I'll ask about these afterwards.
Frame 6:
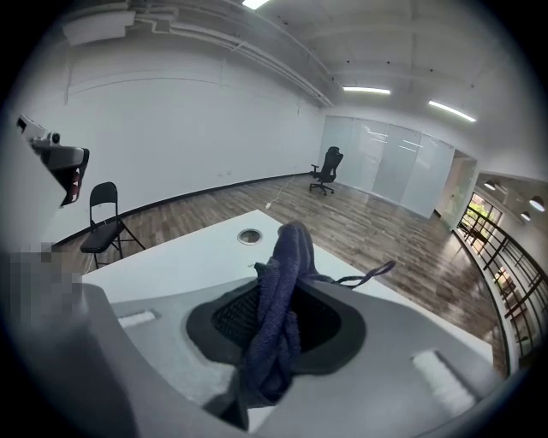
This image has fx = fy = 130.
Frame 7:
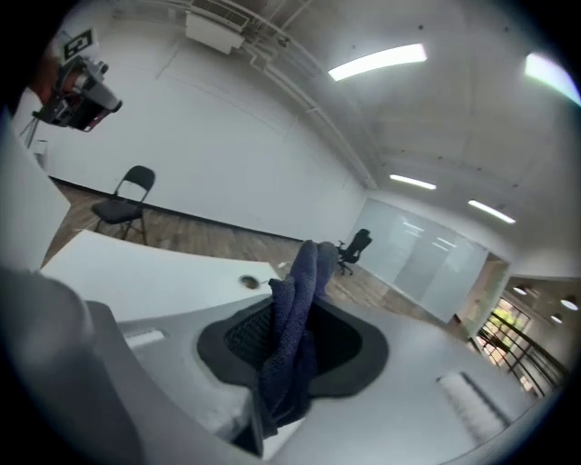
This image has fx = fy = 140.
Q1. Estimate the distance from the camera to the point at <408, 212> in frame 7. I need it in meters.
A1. 3.45 metres.

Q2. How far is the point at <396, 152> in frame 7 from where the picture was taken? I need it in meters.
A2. 3.06 metres.

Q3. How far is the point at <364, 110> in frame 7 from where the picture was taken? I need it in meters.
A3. 2.28 metres.

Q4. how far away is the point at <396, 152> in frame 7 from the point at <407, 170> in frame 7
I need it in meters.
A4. 0.68 metres.

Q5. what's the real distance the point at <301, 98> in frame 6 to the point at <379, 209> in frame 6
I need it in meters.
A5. 3.63 metres.

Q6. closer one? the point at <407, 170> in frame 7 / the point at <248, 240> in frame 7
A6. The point at <248, 240> in frame 7.

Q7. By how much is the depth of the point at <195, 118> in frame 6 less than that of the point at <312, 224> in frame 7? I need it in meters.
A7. 2.15 metres.

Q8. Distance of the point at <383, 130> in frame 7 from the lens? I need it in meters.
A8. 2.57 metres.

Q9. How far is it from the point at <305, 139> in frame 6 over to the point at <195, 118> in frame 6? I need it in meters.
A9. 3.16 metres.

